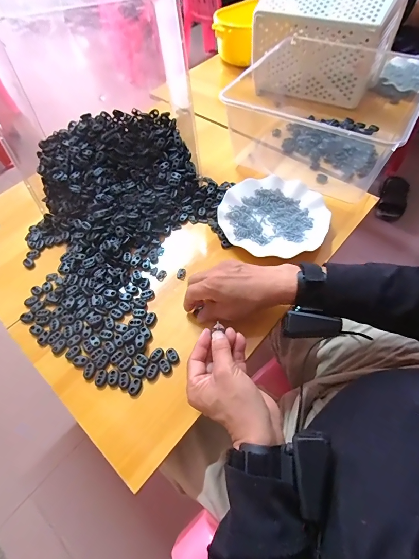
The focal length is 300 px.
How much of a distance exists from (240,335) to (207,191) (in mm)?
303

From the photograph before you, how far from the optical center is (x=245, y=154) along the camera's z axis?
640mm

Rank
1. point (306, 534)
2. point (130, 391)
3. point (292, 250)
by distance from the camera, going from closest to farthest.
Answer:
point (306, 534), point (130, 391), point (292, 250)

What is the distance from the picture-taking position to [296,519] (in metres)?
0.26

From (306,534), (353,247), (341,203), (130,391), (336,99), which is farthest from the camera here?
(353,247)

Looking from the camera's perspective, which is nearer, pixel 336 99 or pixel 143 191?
pixel 143 191

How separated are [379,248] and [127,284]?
100.9 cm

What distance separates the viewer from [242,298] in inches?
14.89

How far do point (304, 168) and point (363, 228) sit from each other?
0.68m

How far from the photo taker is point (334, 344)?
471 mm

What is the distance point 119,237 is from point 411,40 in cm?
125.0

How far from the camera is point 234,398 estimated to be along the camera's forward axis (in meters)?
0.30

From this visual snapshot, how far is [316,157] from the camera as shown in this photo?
24.57 inches

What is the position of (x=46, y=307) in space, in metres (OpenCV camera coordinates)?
(-0.250, 0.043, 0.460)

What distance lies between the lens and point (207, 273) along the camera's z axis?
15.82 inches

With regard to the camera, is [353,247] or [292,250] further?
[353,247]

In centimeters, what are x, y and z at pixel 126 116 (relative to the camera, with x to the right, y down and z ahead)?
(-16.1, -31.8, 58.6)

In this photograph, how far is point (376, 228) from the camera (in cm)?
117.6

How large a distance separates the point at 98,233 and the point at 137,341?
211mm

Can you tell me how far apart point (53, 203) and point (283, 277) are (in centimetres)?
42.5

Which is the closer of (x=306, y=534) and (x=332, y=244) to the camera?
(x=306, y=534)

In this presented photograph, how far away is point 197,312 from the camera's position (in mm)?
442

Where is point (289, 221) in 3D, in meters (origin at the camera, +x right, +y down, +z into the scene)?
(0.139, -0.102, 0.524)
